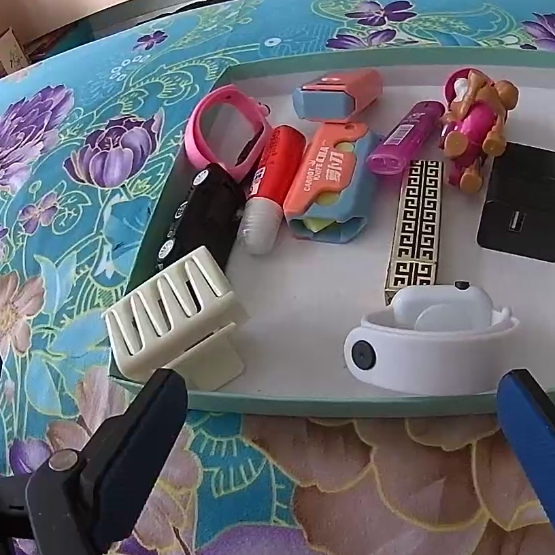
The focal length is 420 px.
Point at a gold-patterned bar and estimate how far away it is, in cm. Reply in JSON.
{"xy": [415, 227], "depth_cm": 18.1}
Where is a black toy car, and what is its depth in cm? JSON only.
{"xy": [204, 214], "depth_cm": 18.7}
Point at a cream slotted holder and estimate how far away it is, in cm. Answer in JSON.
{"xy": [175, 312], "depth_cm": 13.6}
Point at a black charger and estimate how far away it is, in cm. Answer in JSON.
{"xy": [528, 207], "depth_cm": 16.4}
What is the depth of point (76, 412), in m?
0.16
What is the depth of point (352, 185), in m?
0.20
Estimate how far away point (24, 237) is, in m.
0.24
